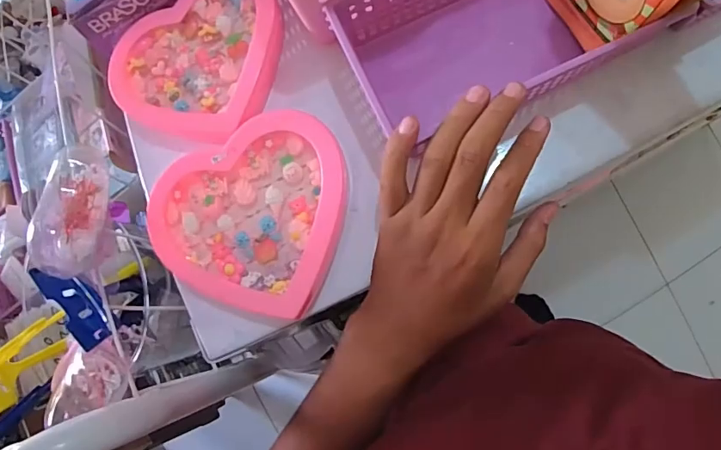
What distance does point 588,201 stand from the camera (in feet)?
4.352

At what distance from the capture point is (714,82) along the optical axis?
349 millimetres

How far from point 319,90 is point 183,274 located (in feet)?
0.565

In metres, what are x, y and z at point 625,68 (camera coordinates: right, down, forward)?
(0.203, -0.121, 0.361)

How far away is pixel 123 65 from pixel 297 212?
19.4cm

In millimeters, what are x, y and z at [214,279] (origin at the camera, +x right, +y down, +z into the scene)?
(-103, 39, 361)

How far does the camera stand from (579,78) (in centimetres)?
36.1

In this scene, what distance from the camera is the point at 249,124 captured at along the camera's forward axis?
1.192ft

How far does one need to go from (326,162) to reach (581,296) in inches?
46.58

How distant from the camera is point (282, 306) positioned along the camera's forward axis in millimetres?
350

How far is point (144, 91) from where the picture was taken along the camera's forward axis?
390mm

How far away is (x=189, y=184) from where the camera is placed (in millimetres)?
373

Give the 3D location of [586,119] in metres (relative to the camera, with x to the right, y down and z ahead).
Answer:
(0.168, -0.078, 0.366)

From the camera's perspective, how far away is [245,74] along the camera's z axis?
37.0cm

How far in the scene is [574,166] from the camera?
367mm
